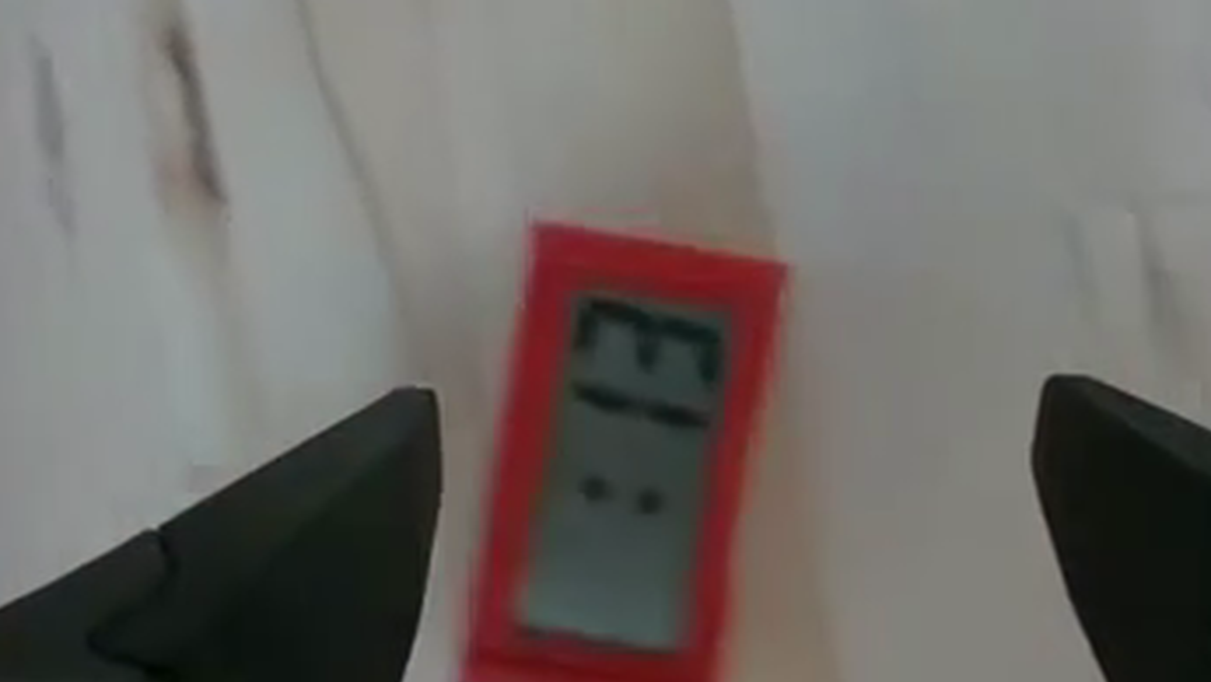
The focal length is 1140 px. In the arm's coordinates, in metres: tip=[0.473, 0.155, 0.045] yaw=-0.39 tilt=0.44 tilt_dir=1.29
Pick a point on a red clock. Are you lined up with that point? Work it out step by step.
Red clock: pixel (652, 316)
Going straight down, the gripper lands at: (741, 410)
Offset right in the picture ≈ -0.012 m
Offset up in the picture ≈ 0.013 m
Picture right, in the arm's axes = (cos(yaw), sin(yaw)) = (cos(-0.39), sin(-0.39)) = (0.925, -0.380)
Picture up, in the arm's axes = (-sin(yaw), cos(yaw)) = (0.380, 0.925)
Move = offset right × picture right + offset up × picture up = -0.012 × (0.925, -0.380) + 0.013 × (0.380, 0.925) = (-0.006, 0.017) m
Goal = tip + move = (0.473, 0.155) + (-0.006, 0.017) = (0.467, 0.172) m
Length of the move = √((-0.006)² + 0.017²) = 0.018 m
Lined up (within 0.02 m)? 0.018 < 0.02, so yes
